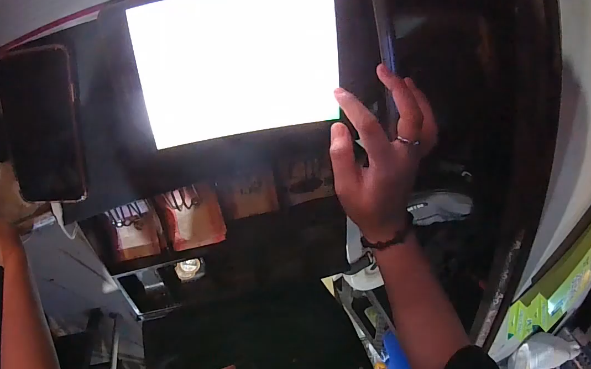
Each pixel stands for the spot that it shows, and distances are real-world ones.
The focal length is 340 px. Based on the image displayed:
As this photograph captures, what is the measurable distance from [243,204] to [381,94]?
21.2 cm

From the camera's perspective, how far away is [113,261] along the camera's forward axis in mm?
383

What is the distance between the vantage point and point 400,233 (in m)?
0.312

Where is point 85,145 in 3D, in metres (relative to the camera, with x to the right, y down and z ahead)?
(-0.182, -0.039, 0.256)

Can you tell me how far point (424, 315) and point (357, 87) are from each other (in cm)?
22.6

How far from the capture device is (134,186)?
0.964 feet

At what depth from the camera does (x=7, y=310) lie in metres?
0.263

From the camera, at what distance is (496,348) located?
40.7 cm

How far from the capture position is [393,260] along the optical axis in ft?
1.036

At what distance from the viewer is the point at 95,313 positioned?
47.11 inches

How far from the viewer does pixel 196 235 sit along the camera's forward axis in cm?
39.2

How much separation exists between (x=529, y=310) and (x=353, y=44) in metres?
0.368

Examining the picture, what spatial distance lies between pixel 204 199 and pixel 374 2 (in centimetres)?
28.7

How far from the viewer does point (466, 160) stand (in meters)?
0.593

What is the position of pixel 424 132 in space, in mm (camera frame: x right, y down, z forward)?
(108, -45, 267)

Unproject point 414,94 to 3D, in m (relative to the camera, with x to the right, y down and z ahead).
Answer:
(0.100, -0.075, 0.263)

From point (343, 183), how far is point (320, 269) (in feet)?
0.671
